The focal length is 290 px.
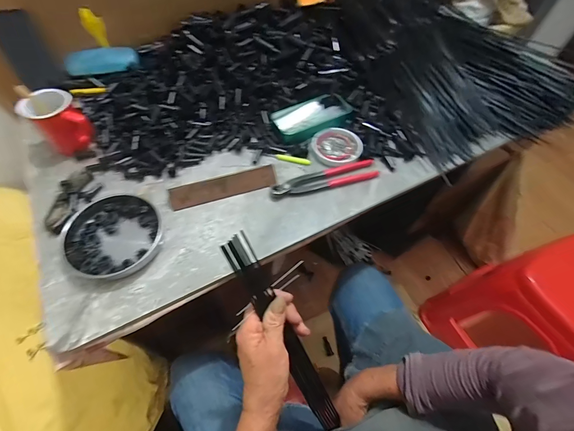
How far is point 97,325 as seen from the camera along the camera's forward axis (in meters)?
0.387

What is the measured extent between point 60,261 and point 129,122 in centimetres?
29.9

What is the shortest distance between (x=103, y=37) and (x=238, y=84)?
0.333 meters

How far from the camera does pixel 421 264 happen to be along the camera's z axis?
140.2 centimetres

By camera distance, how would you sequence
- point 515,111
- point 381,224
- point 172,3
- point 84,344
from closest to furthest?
point 84,344
point 515,111
point 172,3
point 381,224

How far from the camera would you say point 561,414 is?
8.63 inches

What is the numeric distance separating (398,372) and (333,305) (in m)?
0.231

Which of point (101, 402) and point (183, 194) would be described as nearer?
point (183, 194)

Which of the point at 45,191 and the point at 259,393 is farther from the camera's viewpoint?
the point at 45,191

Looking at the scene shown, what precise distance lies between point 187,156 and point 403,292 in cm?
114.1

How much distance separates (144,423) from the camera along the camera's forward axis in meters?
0.742

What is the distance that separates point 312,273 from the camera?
4.289 feet

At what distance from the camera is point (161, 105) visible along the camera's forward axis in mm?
578

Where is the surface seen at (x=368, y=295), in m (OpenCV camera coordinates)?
(0.167, 0.165, 0.601)

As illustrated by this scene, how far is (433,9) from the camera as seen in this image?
720mm

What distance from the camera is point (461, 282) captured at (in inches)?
43.93

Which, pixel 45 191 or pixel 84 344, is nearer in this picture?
pixel 84 344

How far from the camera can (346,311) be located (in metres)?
0.622

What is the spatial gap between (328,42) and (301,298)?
99.9cm

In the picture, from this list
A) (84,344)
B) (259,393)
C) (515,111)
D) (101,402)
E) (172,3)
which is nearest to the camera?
(259,393)

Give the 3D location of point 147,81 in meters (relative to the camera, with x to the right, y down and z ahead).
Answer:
(-0.295, -0.283, 0.619)

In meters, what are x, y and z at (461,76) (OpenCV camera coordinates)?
(0.396, -0.316, 0.678)

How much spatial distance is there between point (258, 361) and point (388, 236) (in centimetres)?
139.5
